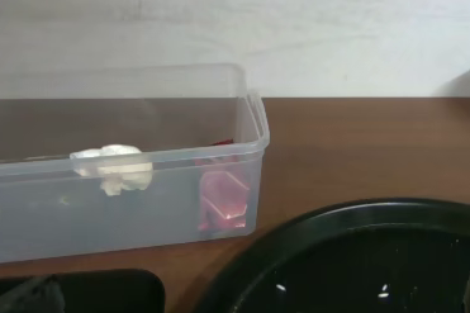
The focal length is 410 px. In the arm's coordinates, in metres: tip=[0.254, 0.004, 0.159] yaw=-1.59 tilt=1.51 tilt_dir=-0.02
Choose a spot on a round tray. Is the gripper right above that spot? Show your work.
Round tray: pixel (431, 252)
Going straight down, the gripper lands: below the picture
Error right in the picture ~ 0.140 m
Error up in the picture ~ 0.191 m
Picture right, in the arm's axes = (cos(yaw), sin(yaw)) = (cos(-1.59), sin(-1.59)) = (-0.019, -1.000)
Picture up, in the arm's axes = (-sin(yaw), cos(yaw)) = (1.000, -0.019)
Move = error right * picture right + error up * picture up = 0.140 * (-0.019, -1.000) + 0.191 * (1.000, -0.019) = (0.188, -0.144) m
New position = tip + move = (0.254, 0.004) + (0.188, -0.144) = (0.442, -0.140) m
Distance to move = sqrt(0.188**2 + (-0.144)**2) = 0.237 m
Lined up (within 0.02 m)? 0.237 >= 0.02, so no
